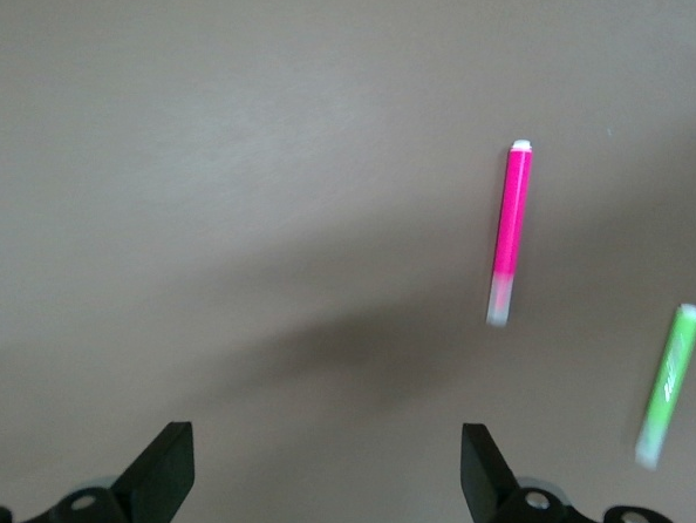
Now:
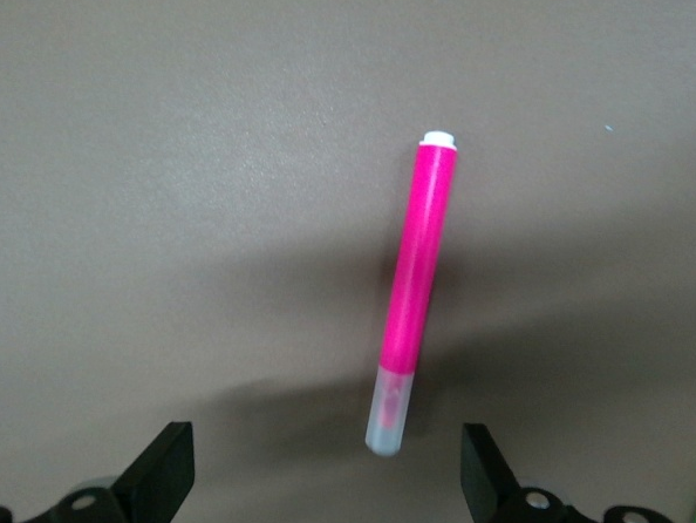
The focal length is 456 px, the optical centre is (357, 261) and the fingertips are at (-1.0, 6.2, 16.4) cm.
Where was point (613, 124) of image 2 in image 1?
[614, 128]
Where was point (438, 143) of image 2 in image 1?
[523, 149]
